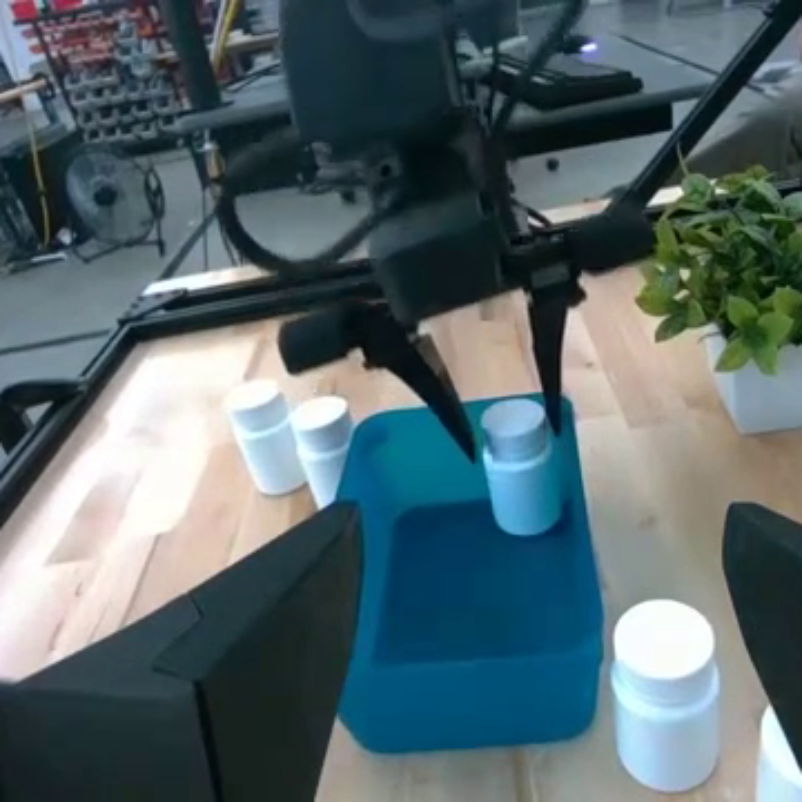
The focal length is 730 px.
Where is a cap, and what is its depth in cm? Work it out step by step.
Pixel: (511, 422)
Opposite edges: (482, 429), (546, 429)
Apparent size = 546 - 482 = 64 px
Physical size ~ 3.3 cm
Depth = focal length * physical size / apparent size = 730 * 3.3 / 64 = 37.6 cm
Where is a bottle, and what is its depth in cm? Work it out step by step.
Pixel: (664, 678)
Opposite edges: (615, 696), (718, 696)
Apparent size = 718 - 615 = 103 px
Physical size ~ 3.5 cm
Depth = focal length * physical size / apparent size = 730 * 3.5 / 103 = 24.8 cm
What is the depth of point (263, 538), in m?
0.40
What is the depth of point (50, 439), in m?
0.51
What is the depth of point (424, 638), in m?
0.33
